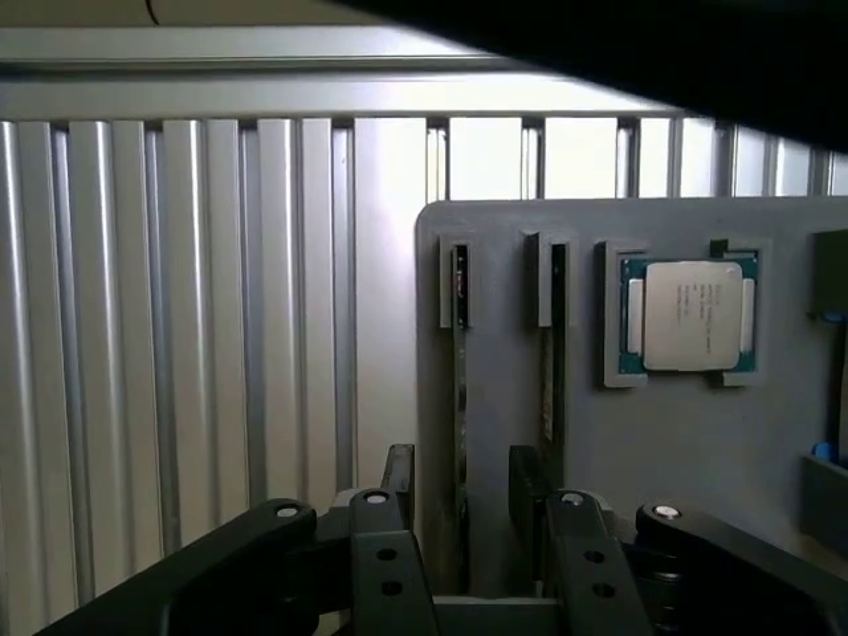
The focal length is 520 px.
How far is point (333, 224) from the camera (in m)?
0.221
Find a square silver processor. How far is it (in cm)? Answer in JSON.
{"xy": [693, 297], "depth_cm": 19.9}
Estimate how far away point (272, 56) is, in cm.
21.3
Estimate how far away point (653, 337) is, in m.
0.201
